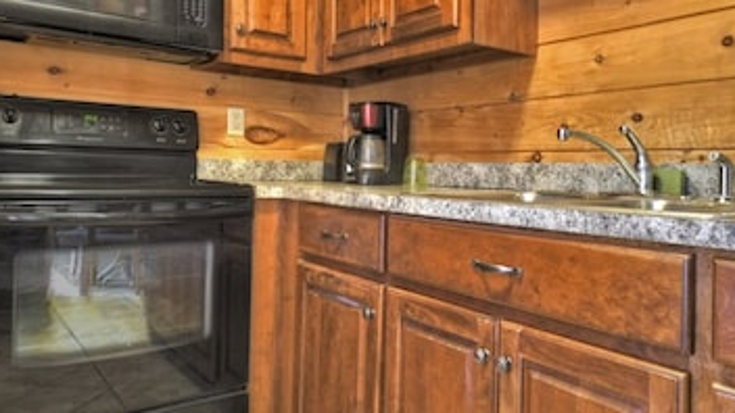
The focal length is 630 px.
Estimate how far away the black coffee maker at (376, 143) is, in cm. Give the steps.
Opposite edges: (376, 100), (376, 184)
Actual size ~ 30.9 cm
Apparent size = 184 - 100 = 84 px
Distance = focal length * actual size / apparent size = 630 * 30.9 / 84 = 231.8 cm
